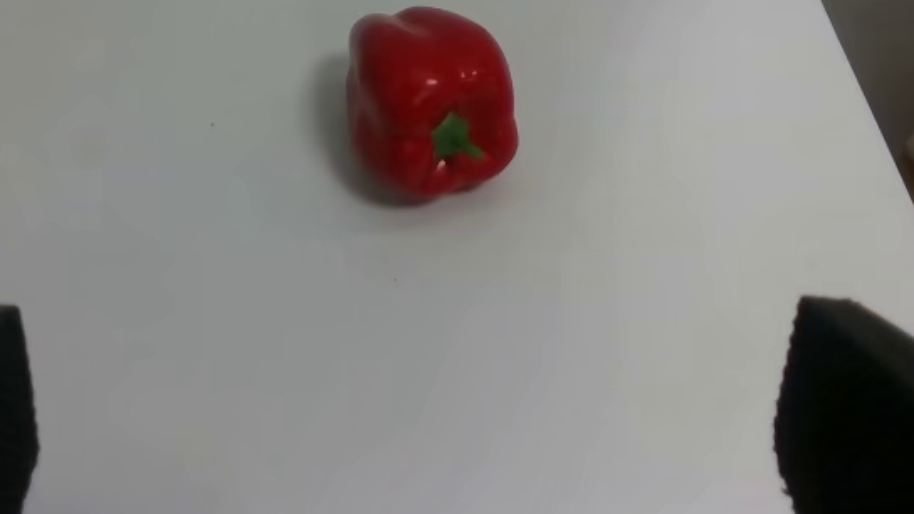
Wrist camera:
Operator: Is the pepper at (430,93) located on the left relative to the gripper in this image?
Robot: Nope.
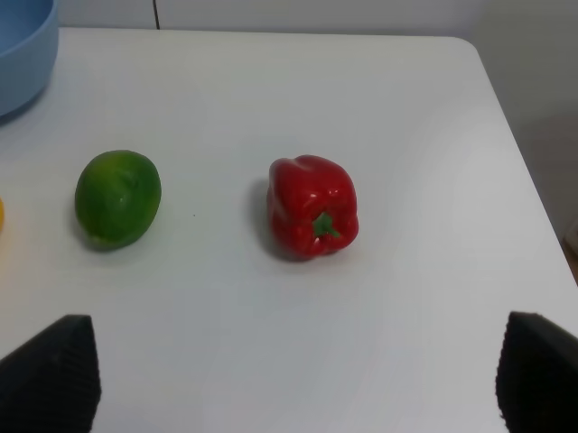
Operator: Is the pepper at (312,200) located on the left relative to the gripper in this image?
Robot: Nope.
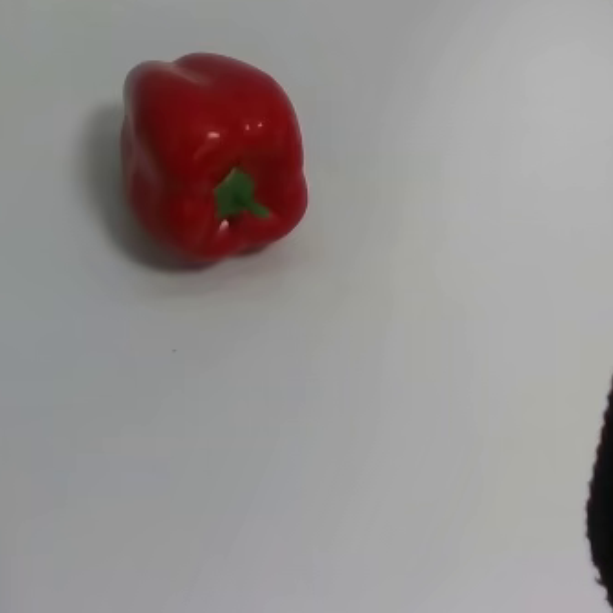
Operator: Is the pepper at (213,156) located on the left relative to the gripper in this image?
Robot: Nope.
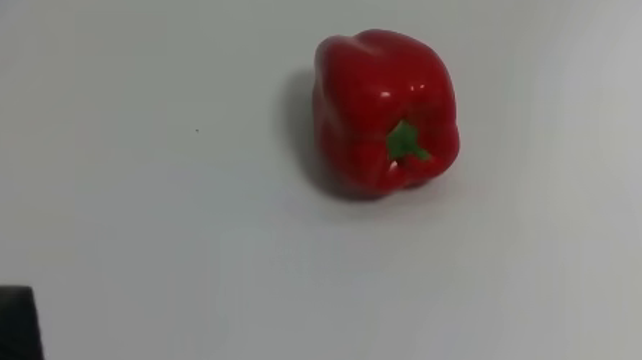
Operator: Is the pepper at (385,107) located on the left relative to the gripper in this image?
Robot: Nope.
